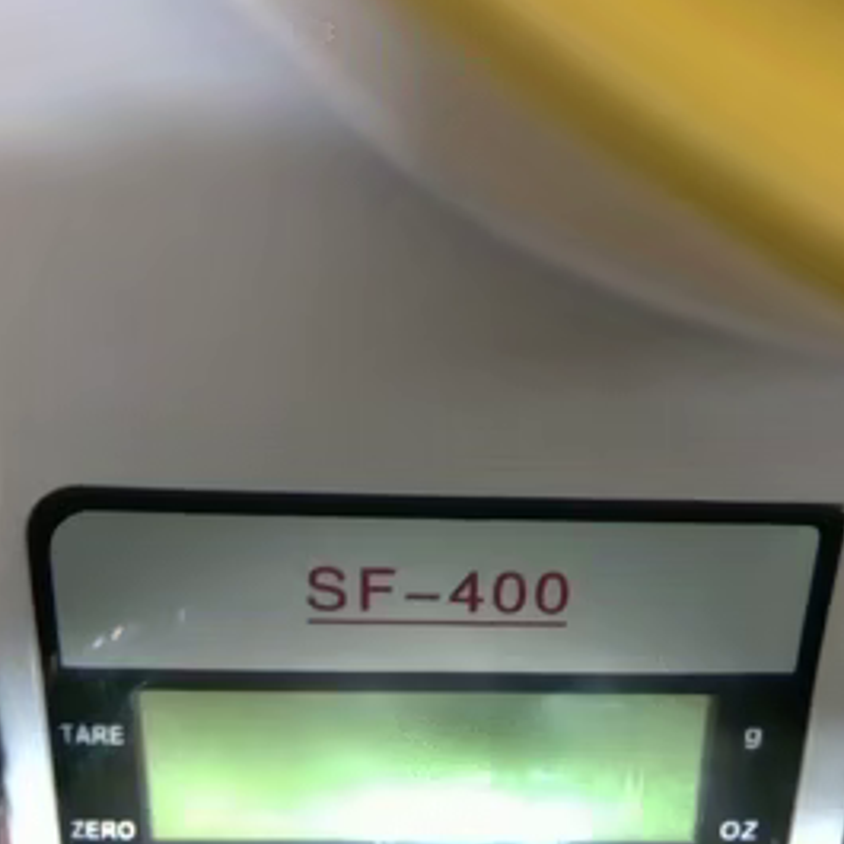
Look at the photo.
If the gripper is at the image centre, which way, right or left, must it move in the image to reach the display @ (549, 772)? Right
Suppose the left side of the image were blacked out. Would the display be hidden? No
